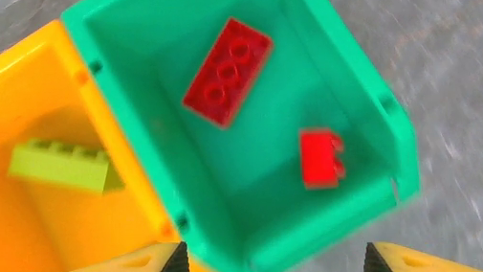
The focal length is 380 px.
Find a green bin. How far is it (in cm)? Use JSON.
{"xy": [281, 190], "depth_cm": 25.2}
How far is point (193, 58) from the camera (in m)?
0.262
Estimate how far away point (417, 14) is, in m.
0.258
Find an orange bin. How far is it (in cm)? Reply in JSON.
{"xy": [23, 97], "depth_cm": 22.0}
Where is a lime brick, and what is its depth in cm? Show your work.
Pixel: (59, 163)
Endpoints: (64, 185), (72, 145)
Size in the image = √((72 - 64)² + (185 - 145)²) = 41 px
True size ≈ 2.6 cm
Distance = focal length × true size / size in the image = 380 × 2.6 / 41 = 24.1 cm
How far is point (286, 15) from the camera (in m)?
0.256
